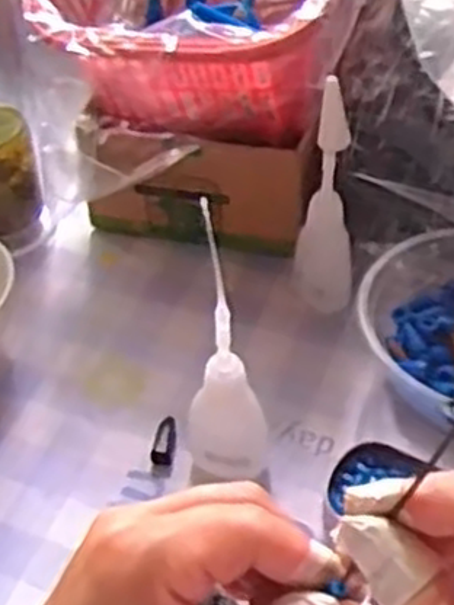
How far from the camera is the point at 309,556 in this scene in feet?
0.99

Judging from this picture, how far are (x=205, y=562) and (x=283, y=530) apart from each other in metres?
0.03

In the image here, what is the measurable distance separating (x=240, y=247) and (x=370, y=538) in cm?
26.3

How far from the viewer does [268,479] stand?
0.42 m

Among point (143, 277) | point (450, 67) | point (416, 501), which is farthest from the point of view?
point (143, 277)

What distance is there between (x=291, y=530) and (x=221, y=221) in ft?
0.75

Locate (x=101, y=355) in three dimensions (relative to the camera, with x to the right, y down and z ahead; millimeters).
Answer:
(-62, 26, 473)

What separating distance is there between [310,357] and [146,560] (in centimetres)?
20.8

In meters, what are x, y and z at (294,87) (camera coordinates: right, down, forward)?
(0.033, -0.105, 0.456)

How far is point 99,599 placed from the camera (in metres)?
0.28

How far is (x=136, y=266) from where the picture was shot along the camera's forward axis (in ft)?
1.70

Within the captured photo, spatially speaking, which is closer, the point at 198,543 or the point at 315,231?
the point at 198,543

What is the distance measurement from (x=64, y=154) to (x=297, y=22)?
0.14 m

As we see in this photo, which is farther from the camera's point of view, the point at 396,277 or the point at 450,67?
the point at 396,277

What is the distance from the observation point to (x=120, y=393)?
0.45 m

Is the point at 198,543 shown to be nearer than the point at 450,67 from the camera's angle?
Yes

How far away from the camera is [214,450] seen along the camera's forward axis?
1.339ft

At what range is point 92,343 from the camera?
0.48 meters

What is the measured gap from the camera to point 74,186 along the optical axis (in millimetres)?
491

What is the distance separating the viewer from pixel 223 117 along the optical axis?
46.7 cm

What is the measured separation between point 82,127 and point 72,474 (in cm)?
17.6

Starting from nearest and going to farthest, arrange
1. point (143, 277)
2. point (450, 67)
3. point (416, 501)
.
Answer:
point (416, 501)
point (450, 67)
point (143, 277)

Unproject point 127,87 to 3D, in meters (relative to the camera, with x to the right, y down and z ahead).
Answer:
(-0.050, -0.108, 0.471)
